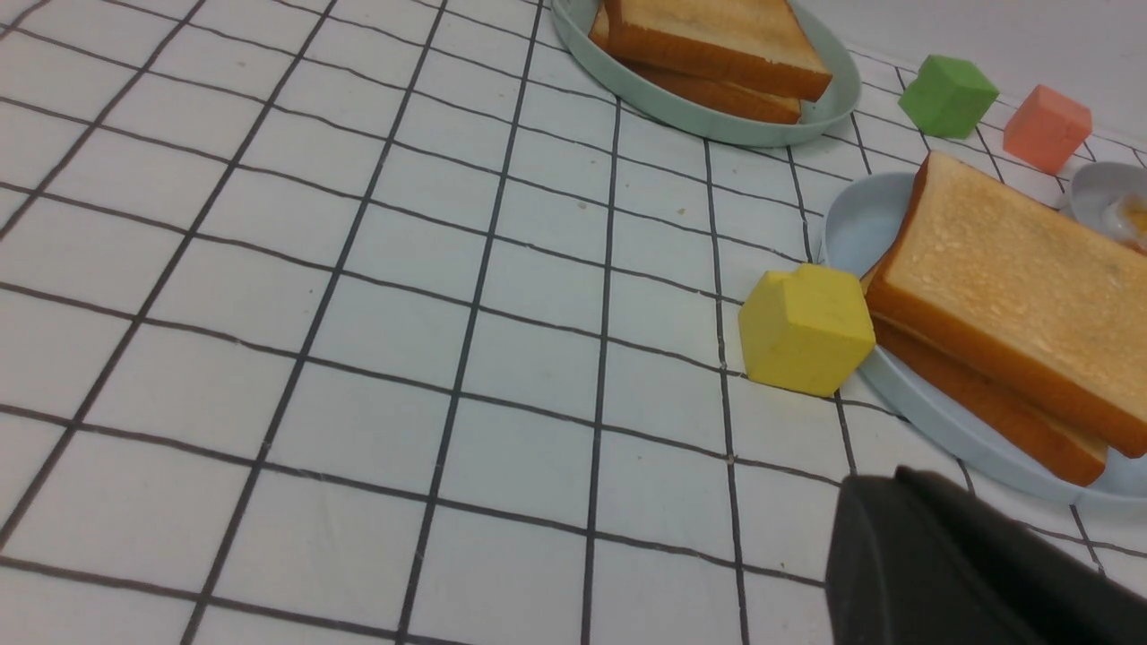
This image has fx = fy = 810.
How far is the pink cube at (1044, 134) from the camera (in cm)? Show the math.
True size ≈ 4.6 cm
Opposite edges: (1030, 162), (1065, 96)
Size in the image = √((1065 - 1030)² + (162 - 96)²) = 75 px
Distance = focal length × true size / size in the image = 810 × 4.6 / 75 = 49.7 cm
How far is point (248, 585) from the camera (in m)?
0.193
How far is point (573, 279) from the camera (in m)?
0.313
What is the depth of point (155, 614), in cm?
18.2
